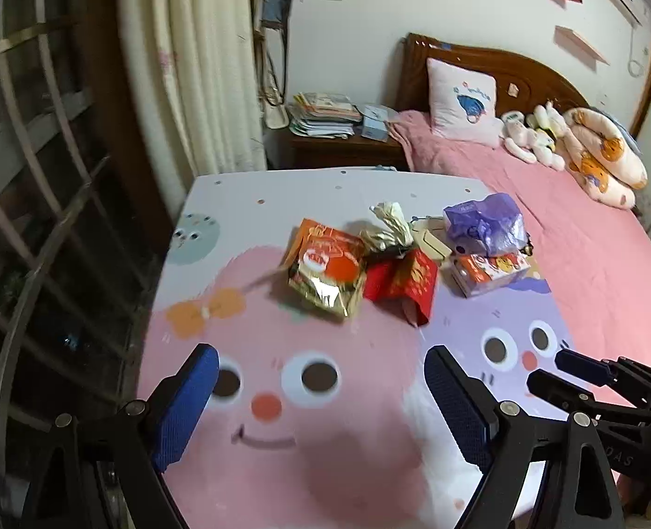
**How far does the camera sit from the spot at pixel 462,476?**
Close to 0.246 m.

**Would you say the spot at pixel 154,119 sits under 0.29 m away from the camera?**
no

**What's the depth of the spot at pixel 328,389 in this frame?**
0.320 m.

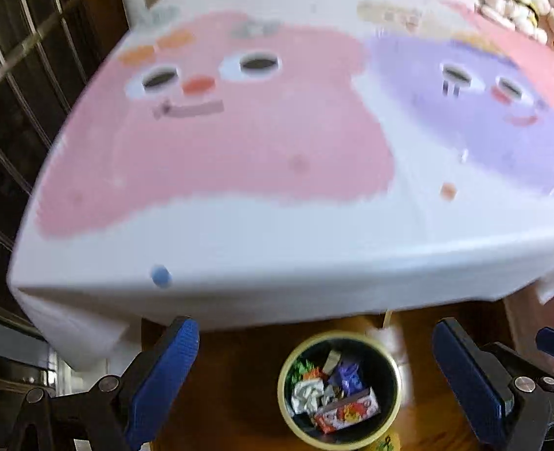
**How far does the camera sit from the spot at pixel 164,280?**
Close to 0.189 m.

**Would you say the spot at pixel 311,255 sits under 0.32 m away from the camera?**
yes

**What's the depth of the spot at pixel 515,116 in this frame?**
0.277 m.

